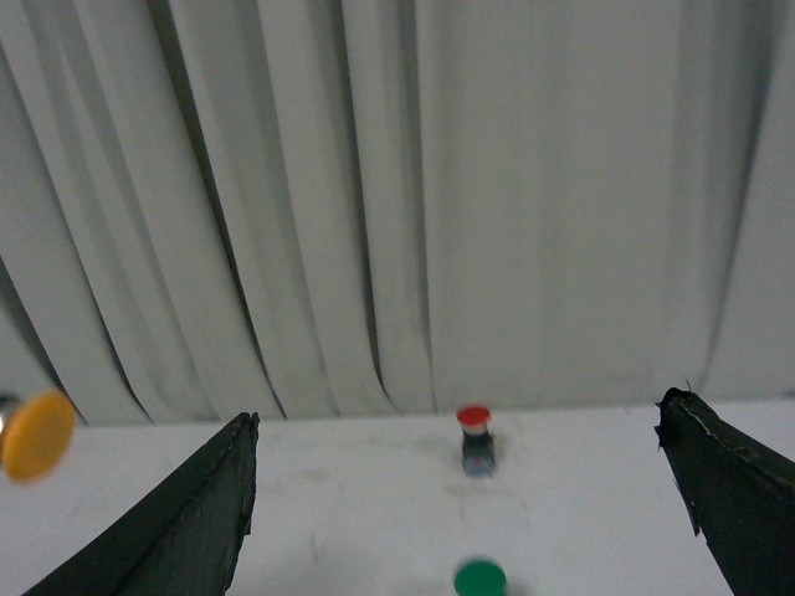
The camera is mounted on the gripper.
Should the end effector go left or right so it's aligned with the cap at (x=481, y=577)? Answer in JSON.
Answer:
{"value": "right"}
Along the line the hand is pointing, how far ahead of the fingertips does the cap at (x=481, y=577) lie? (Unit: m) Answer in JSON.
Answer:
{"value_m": 0.124}
